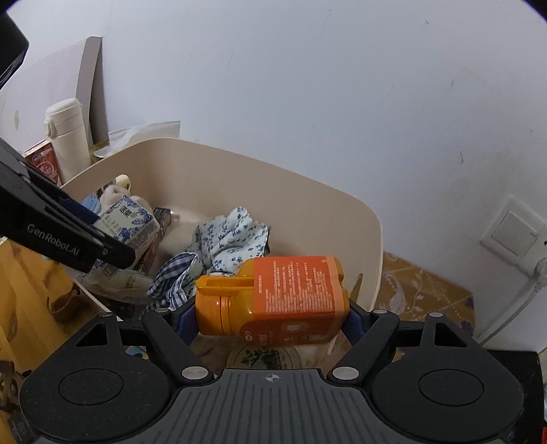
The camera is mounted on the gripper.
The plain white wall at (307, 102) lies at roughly 0.296 m from the camera.
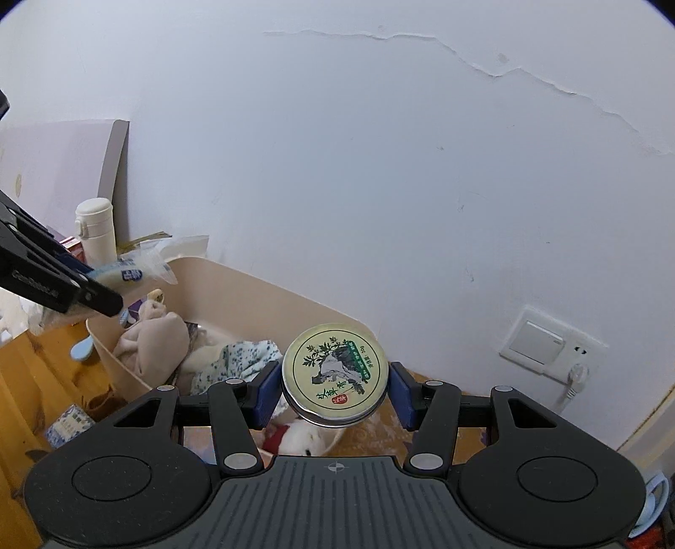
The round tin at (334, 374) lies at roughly 0.131 m from the camera.
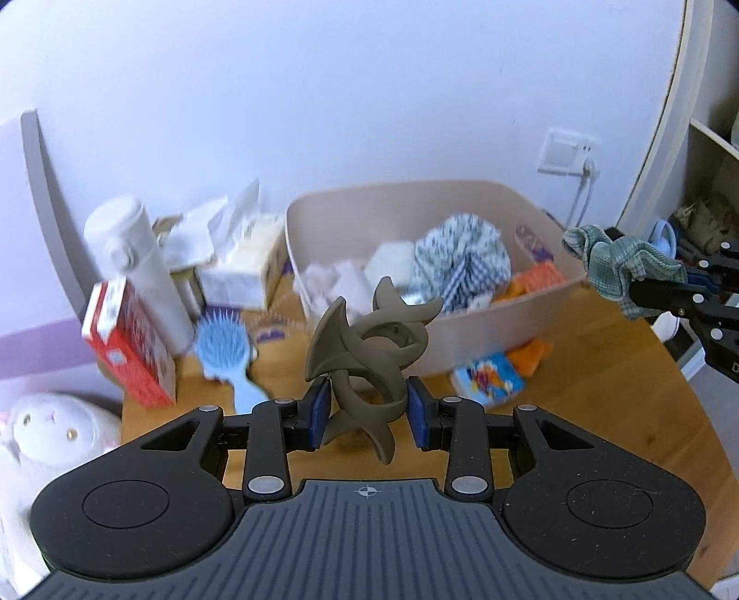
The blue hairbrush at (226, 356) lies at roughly 0.328 m from the camera.
